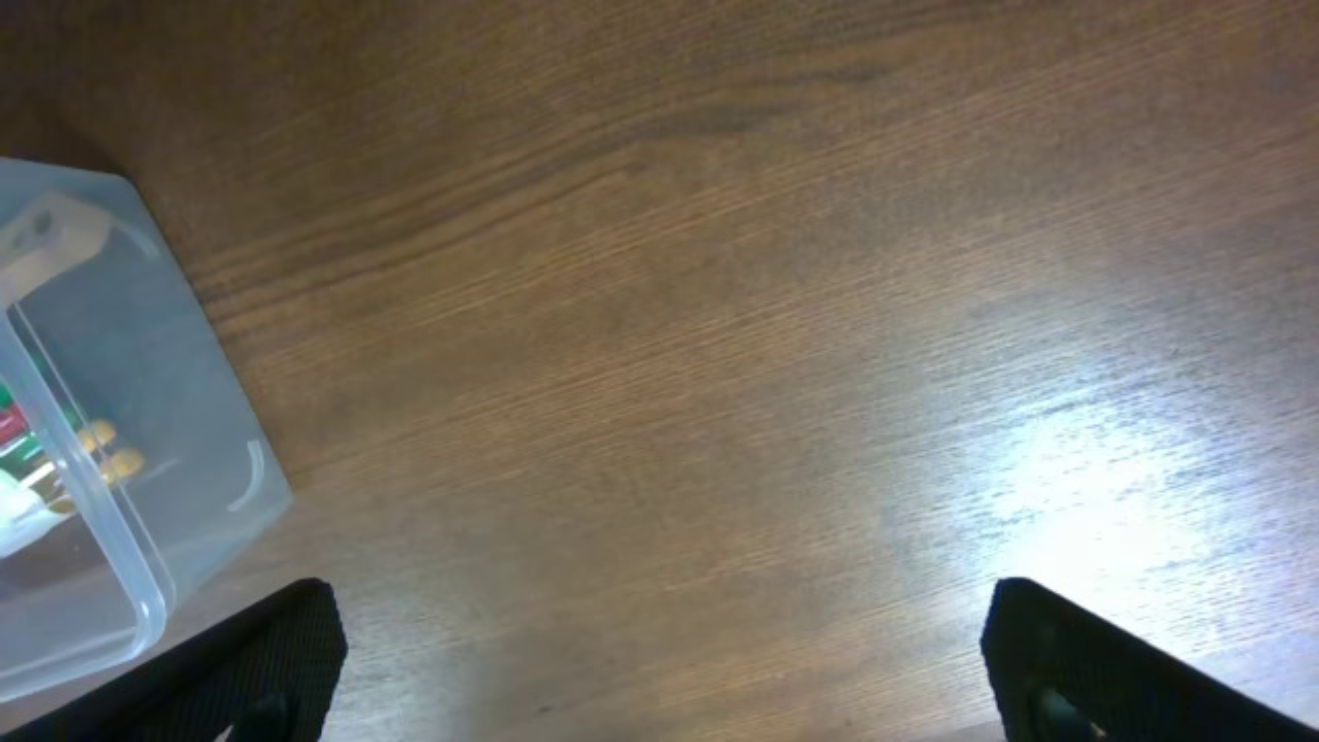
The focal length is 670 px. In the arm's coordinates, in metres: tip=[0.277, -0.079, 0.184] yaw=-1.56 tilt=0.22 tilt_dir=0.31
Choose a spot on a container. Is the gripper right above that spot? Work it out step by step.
Container: pixel (145, 487)
Going straight down, the gripper lands at: (686, 351)
Offset right in the image ~ -0.188 m
Offset up in the image ~ -0.038 m
Image right, in the arm's axes = (cos(yaw), sin(yaw)) = (cos(-1.56), sin(-1.56)) = (0.011, -1.000)
Image up, in the arm's axes = (-sin(yaw), cos(yaw)) = (1.000, 0.011)
Move = offset right * image right + offset up * image up = -0.188 * (0.011, -1.000) + (-0.038) * (1.000, 0.011) = (-0.040, 0.188) m
New position = tip + move = (0.277, -0.079) + (-0.040, 0.188) = (0.237, 0.109) m
Length of the move = sqrt((-0.040)**2 + 0.188**2) = 0.192 m
Lined up (within 0.02 m)? 0.192 >= 0.02, so no
